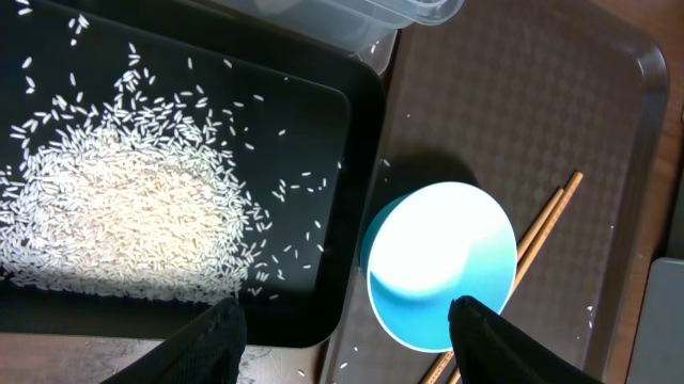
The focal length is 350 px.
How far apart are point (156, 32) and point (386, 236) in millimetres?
208

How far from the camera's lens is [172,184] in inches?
8.75

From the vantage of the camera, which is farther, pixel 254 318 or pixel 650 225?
pixel 650 225

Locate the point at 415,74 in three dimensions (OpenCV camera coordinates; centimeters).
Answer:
(5.5, -9.3, 27.2)

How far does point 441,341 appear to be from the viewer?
249mm

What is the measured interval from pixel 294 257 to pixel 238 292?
0.04 metres

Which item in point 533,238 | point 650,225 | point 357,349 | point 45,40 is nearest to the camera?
point 45,40

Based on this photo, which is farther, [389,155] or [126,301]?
[389,155]

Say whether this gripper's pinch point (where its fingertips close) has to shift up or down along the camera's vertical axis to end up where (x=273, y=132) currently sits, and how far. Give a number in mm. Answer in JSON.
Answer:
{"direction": "up", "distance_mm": 75}

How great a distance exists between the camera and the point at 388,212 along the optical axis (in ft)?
0.78

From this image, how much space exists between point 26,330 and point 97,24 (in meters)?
0.17

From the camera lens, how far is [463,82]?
287mm

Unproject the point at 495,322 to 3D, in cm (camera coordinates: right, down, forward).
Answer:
(3.1, 2.7, 7.2)

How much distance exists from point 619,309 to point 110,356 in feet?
1.49

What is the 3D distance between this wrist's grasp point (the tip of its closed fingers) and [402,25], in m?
0.15

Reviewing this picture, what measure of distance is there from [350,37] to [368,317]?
20.7 centimetres

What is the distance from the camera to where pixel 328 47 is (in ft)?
0.70

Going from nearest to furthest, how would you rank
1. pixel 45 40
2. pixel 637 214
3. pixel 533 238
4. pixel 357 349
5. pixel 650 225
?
pixel 45 40, pixel 357 349, pixel 533 238, pixel 637 214, pixel 650 225

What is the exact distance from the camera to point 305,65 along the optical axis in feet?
0.76

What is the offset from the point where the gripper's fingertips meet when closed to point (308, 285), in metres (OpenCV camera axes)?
(-0.026, 0.035, 0.162)

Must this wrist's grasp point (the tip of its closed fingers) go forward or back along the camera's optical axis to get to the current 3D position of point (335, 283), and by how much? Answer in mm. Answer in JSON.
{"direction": "forward", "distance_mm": 152}

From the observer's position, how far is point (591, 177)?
1.119 feet

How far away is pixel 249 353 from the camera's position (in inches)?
9.87

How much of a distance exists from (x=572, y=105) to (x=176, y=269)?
1.202ft

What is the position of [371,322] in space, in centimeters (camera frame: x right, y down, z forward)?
(2.1, 10.3, 27.5)

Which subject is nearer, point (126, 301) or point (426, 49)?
point (126, 301)

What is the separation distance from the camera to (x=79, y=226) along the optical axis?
0.21 m
